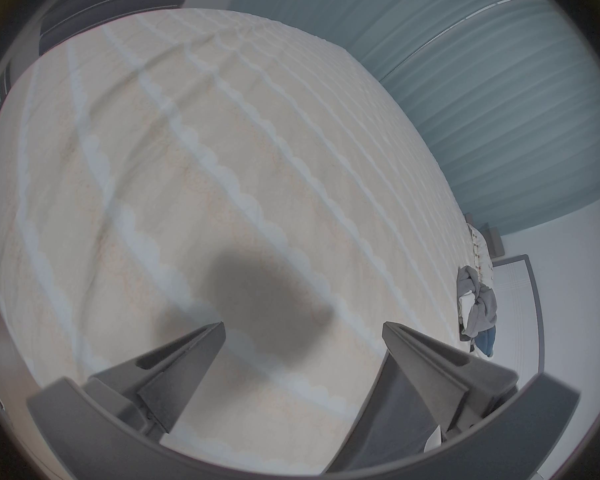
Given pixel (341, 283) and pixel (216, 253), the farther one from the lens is pixel (341, 283).
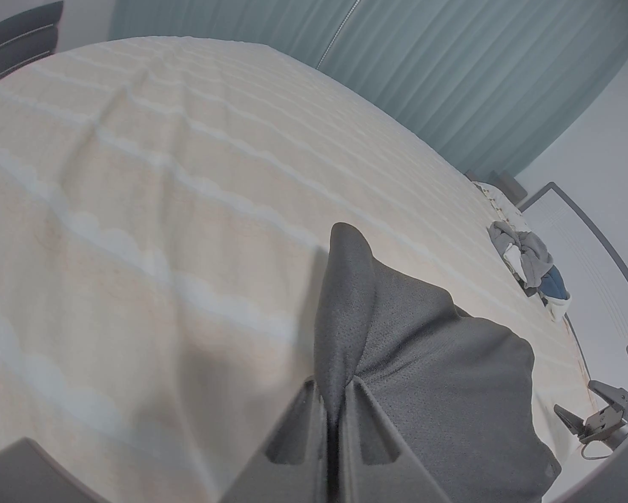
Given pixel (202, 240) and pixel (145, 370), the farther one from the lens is pixel (202, 240).
